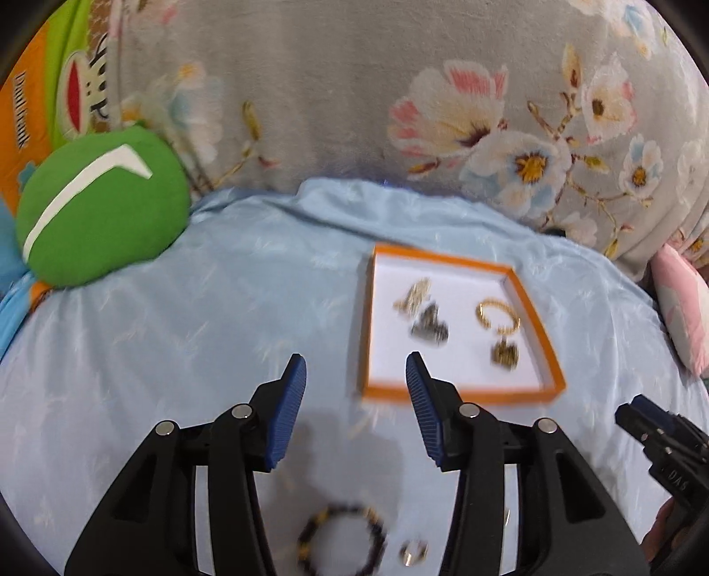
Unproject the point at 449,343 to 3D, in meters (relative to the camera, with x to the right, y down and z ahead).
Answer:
(0.102, 0.059, 0.276)

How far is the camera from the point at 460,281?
360 mm

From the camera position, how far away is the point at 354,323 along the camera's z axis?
287 mm

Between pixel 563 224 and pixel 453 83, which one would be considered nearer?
pixel 453 83

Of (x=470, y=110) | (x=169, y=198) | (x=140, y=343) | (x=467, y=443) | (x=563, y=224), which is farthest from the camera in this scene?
(x=563, y=224)

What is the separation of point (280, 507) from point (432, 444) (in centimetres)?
14.2

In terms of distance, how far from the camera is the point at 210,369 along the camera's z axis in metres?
0.215

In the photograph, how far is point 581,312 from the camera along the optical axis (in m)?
0.323

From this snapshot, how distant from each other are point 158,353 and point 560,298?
53.7 centimetres

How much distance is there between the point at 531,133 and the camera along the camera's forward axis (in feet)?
1.067

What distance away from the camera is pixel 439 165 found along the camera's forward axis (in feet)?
1.335

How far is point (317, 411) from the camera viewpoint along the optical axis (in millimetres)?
203

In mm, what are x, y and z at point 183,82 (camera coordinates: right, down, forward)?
(-277, -333, 282)

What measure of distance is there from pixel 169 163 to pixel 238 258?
25.6 cm

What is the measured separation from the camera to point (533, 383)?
0.239 m

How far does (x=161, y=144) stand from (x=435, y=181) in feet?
1.664

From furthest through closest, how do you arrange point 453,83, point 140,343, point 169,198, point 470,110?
point 169,198 > point 470,110 > point 453,83 > point 140,343

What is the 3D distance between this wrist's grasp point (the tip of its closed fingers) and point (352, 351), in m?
0.129

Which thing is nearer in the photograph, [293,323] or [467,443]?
[467,443]

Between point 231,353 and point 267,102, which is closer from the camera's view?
point 231,353

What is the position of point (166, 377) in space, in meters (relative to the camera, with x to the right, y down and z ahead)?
(-0.171, 0.082, 0.197)

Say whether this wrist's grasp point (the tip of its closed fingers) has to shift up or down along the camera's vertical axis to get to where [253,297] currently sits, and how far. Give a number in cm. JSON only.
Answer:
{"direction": "up", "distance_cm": 2.4}

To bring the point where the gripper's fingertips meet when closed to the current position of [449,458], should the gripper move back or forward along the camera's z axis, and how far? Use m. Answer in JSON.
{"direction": "back", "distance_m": 0.069}

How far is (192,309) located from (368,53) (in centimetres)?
40.1

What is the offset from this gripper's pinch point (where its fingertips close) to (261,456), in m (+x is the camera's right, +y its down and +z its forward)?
(-0.025, 0.011, -0.070)

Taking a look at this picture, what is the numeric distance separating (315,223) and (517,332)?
1.050ft

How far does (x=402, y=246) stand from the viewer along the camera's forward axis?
380mm
